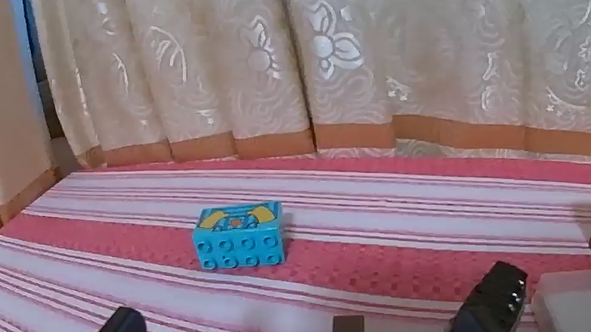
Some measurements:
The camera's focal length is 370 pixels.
- grip width for the blue brick located at column 230, row 237: 64mm.
